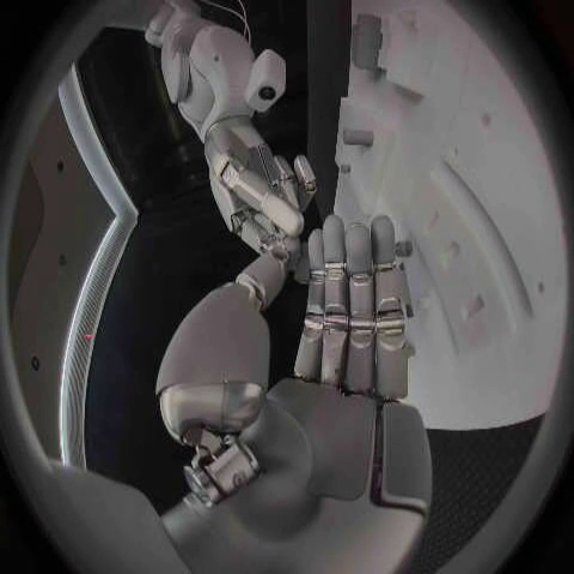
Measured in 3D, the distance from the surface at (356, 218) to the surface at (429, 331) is twenty centimetres.
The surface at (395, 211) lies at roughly fifteen centimetres from the camera.
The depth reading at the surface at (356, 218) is twenty-seven centimetres.
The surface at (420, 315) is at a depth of thirteen centimetres.
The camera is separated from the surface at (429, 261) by eleven centimetres.
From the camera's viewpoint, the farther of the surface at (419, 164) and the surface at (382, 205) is the surface at (382, 205).
